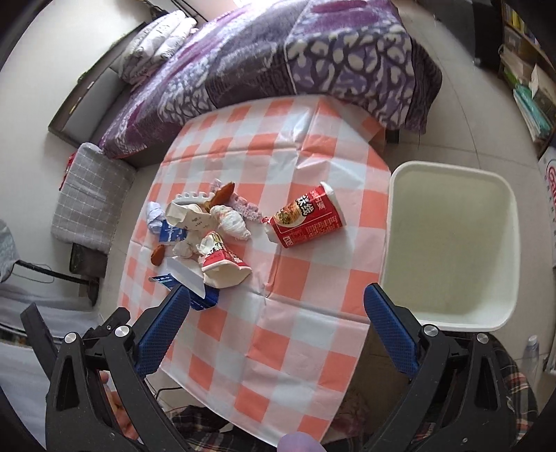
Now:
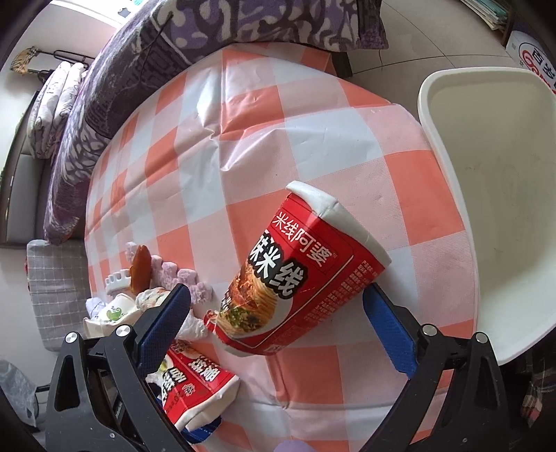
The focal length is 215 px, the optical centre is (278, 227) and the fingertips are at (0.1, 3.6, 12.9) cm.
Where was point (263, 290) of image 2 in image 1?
[297, 209]
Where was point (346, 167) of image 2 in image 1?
[347, 187]
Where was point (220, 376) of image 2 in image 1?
[242, 263]
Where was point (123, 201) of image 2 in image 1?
[223, 155]
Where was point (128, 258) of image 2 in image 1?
[211, 187]
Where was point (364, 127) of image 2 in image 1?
[363, 175]
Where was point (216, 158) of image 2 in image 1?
[295, 161]
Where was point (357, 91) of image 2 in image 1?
[374, 157]
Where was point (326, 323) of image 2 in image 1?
[311, 244]
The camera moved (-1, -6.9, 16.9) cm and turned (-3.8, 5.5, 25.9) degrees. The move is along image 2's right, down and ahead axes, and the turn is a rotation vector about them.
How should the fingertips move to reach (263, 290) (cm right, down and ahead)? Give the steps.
In image 1: (297, 209)
Lens distortion: small
Corrected for the turn = (297, 209) rotated by (3.8, -5.5, -25.9) degrees = (264, 193)
Parallax in y = 193 - 290 = -97 px
Pixels from centre = 193 - 227 = -34 px
Depth = (focal length × move down - pixels from centre × move ahead) / parallax = (215 × (-6.9) - (-34) × 16.9) / (-97) = (-1483.5 - (-574.6)) / (-97) = -908.9 / (-97) = 9.4 cm
Right of the camera ≈ -0.7 cm
Down from the camera ≈ 2.9 cm
Offset = (right, down, depth) - fingertips = (-0.7, 2.9, 9.4) - (0.1, 3.6, 12.9) = (-0.8, -0.7, -3.5) cm
Is that point where the fingertips would close? maybe
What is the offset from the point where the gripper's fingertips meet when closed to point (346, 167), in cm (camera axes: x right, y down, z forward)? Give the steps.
In image 1: (347, 187)
Lens distortion: small
Corrected for the turn = (347, 187) rotated by (3.8, -5.5, -25.9) degrees = (299, 152)
Parallax in x = 299 - 346 = -47 px
Pixels from centre = 299 - 278 = 21 px
Depth = (focal length × move right - pixels from centre × move ahead) / parallax = (215 × (-1) - 21 × 16.9) / (-47) = (-215 - 354.9) / (-47) = -569.9 / (-47) = 12.1 cm
Right of the camera ≈ 4.1 cm
Down from the camera ≈ -3.6 cm
Offset = (right, down, depth) - fingertips = (4.1, -3.6, 12.1) - (0.1, 3.6, 12.9) = (4.0, -7.2, -0.8) cm
Is that point where the fingertips would close? no
